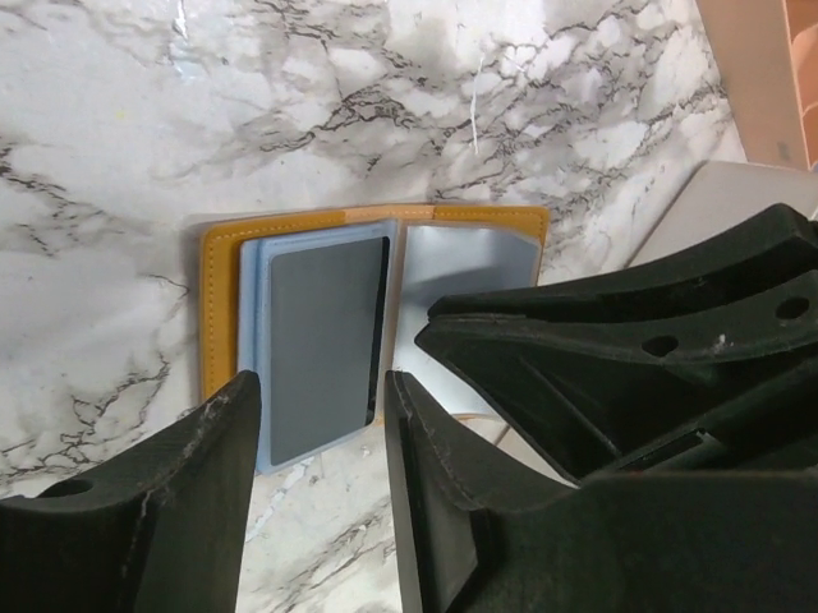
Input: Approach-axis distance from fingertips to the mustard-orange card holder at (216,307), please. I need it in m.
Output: 0.037 m.
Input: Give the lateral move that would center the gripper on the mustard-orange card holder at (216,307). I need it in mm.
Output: My estimate is 37 mm to the left.
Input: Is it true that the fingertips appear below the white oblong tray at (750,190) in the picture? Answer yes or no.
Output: Yes.
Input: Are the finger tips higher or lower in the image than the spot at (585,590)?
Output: The finger tips are higher in the image.
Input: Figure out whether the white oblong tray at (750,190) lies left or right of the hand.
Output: Right, that's it.
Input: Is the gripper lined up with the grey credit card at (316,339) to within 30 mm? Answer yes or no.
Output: no
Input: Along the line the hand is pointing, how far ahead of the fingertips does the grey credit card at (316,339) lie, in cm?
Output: Approximately 4.5 cm.
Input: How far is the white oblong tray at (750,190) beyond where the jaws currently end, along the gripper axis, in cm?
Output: Something like 20.8 cm.
